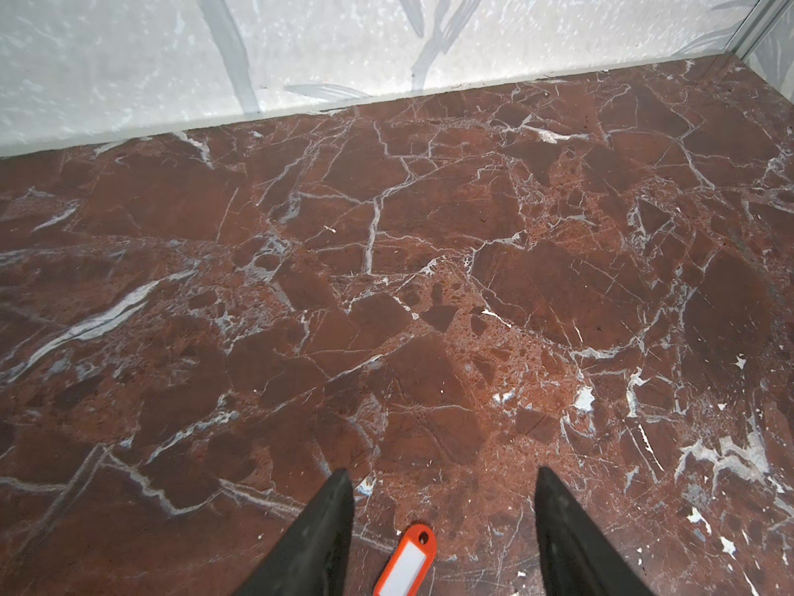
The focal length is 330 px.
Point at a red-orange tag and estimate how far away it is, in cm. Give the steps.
Pixel: (403, 576)
Edges: (392, 556), (425, 574)
Size in the image = √((425 − 392)² + (574 − 556)²) = 38 px
True size ≈ 2.2 cm
Distance from the camera = focal length × true size ÷ size in the image = 330 × 2.2 ÷ 38 = 19.1 cm
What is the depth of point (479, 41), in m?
0.430
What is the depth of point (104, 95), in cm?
32.7
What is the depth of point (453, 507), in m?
0.221
